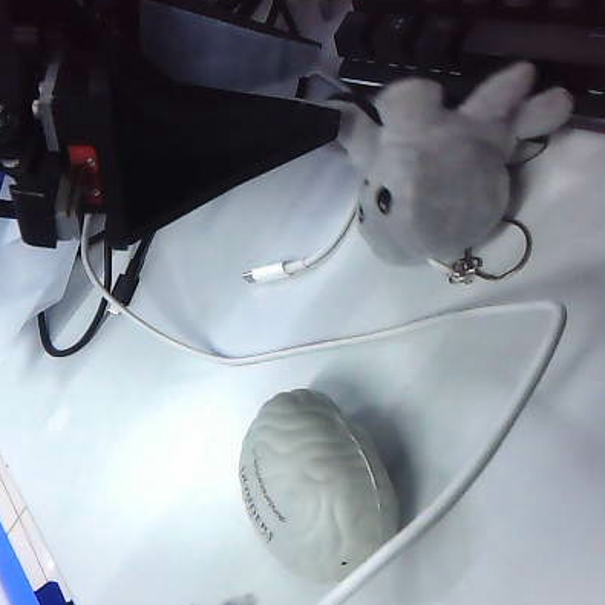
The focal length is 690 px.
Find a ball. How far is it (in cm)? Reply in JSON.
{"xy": [314, 483], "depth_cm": 24.1}
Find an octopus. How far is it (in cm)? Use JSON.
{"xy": [443, 161], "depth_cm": 24.3}
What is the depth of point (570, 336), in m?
0.249
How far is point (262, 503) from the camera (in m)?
0.254
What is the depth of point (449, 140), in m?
0.243
